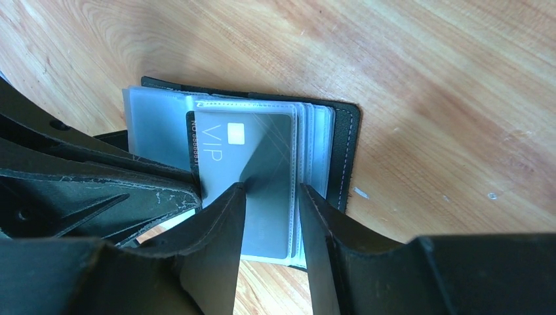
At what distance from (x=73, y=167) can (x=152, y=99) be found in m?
0.059

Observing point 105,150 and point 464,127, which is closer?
point 464,127

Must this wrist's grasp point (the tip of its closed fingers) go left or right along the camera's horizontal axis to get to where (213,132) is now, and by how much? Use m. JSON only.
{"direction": "left", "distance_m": 0.026}

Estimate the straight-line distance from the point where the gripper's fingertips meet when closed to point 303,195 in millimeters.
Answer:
25

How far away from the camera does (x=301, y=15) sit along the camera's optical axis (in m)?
0.134

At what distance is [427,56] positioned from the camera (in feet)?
0.367

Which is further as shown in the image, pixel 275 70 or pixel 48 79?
pixel 48 79

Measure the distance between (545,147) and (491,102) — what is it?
2.4 centimetres

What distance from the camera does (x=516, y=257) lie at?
3.2cm

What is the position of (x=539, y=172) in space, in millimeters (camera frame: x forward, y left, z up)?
(103, -98, -6)

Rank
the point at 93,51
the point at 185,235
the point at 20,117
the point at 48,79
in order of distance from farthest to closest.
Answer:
the point at 48,79 > the point at 93,51 > the point at 20,117 > the point at 185,235

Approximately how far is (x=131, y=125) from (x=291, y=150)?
4.26 inches

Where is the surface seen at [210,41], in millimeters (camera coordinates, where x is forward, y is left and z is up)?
(167, 39, 68)

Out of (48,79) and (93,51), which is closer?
(93,51)

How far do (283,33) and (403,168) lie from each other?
0.088 metres

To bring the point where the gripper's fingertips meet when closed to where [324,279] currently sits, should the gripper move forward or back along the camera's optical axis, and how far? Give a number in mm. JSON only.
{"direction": "back", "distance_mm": 64}

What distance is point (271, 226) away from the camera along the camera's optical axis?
15.6cm

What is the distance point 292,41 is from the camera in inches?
5.51

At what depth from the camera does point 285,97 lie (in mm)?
150

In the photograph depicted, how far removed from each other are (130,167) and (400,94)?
136mm

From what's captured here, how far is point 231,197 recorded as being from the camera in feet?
0.381

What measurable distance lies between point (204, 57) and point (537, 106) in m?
0.161

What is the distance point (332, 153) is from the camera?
0.140m

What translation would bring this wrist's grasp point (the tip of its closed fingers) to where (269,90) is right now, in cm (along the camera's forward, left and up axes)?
(0.5, -0.3, 5.4)

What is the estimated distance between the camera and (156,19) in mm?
185

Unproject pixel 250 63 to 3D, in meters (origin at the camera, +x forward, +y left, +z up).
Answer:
(0.156, 0.014, 0.051)

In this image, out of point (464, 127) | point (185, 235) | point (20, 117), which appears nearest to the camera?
point (185, 235)
